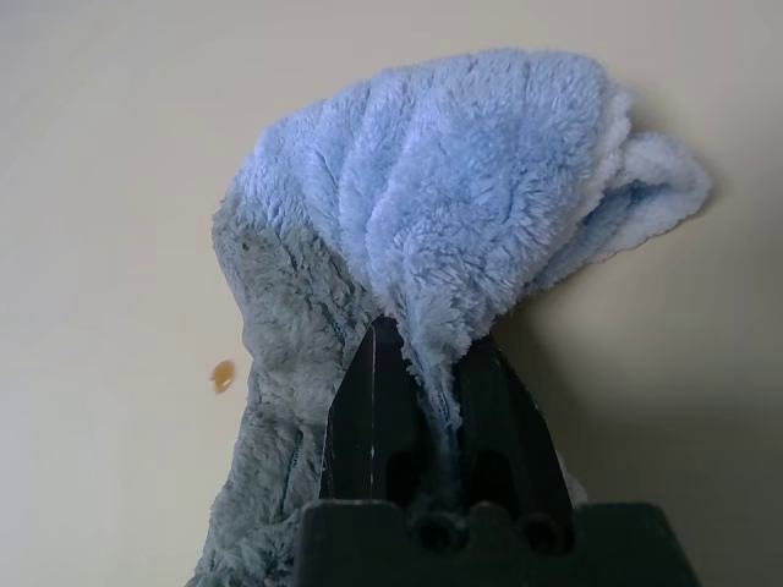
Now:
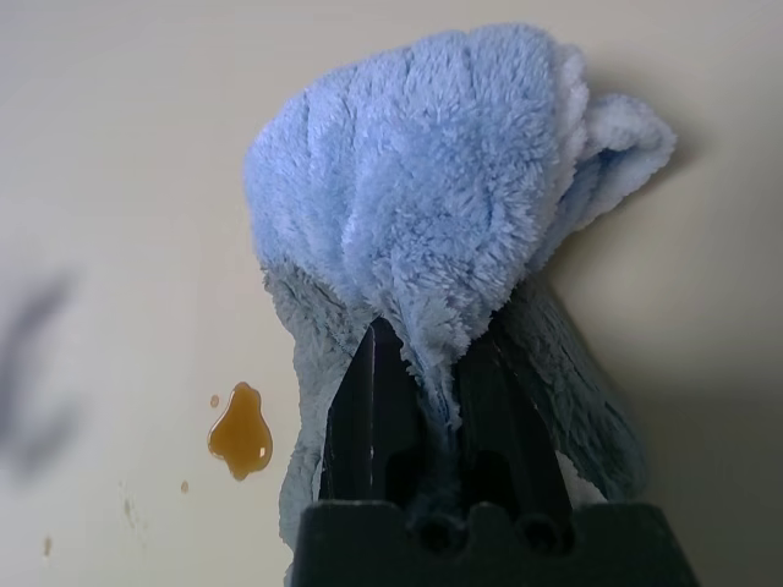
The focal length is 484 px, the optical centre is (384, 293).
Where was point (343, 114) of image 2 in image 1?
moved
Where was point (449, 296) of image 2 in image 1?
moved
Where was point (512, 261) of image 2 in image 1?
moved
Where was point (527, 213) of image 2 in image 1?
moved
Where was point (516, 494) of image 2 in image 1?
on the gripper
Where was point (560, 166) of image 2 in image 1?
moved
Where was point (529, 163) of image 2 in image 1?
moved
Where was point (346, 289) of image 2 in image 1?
moved
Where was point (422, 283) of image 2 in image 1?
moved
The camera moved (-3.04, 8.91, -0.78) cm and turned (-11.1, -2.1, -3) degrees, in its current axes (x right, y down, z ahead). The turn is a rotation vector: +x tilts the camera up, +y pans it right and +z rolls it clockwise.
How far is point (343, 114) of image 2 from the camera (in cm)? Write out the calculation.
In image 1: it moved, so can't triangulate
Depth ≈ 10.6 cm
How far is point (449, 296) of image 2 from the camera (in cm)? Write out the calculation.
In image 1: it moved, so can't triangulate
Depth ≈ 9.5 cm
